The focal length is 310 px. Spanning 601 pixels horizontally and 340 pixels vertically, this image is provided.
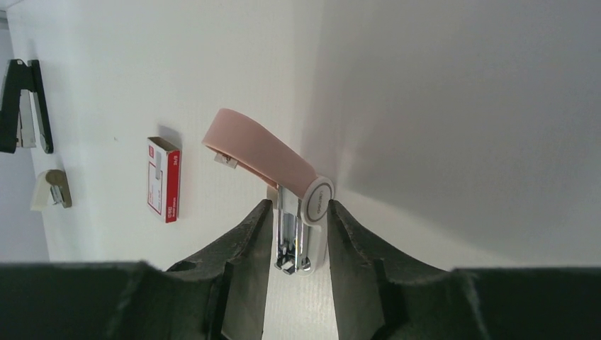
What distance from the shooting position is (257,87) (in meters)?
0.185

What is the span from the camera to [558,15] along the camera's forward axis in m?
0.095

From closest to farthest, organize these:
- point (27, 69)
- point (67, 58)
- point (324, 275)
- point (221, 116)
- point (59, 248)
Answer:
point (221, 116)
point (324, 275)
point (67, 58)
point (27, 69)
point (59, 248)

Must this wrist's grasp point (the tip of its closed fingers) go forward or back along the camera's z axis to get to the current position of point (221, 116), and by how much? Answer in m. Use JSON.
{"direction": "back", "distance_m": 0.033}

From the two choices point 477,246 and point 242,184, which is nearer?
point 477,246

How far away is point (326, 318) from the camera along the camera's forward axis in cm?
18.0

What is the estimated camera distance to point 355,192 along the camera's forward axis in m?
0.154

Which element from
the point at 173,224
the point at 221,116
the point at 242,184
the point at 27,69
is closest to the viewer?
the point at 221,116

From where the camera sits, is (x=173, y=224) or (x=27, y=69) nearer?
(x=173, y=224)

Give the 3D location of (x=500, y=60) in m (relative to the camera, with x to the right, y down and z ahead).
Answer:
(0.070, -0.039, 0.107)

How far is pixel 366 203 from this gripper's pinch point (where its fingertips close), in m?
0.033

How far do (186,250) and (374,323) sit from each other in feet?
0.826

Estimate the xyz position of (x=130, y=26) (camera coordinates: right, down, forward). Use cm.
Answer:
(-15.6, -13.0, 27.2)

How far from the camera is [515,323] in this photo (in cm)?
3.0

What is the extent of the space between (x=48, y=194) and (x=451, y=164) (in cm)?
58.3

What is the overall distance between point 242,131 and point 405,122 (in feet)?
0.228

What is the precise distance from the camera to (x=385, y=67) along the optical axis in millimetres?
133

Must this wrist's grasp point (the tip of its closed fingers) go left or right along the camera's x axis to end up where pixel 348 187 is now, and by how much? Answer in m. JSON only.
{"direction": "right", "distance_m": 0.025}

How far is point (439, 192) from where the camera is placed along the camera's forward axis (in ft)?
0.418

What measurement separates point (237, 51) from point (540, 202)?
17.4 cm

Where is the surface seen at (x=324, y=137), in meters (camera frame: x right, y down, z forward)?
(0.011, -0.017, 0.160)

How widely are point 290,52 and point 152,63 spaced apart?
0.157 m

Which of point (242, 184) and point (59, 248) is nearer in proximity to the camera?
point (242, 184)

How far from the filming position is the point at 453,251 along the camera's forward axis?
12.8 centimetres

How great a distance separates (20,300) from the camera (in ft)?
0.103

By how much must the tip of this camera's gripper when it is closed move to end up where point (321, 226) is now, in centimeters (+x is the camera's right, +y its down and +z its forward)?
(1.2, 1.3, 1.4)

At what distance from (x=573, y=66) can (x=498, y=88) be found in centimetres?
2.0
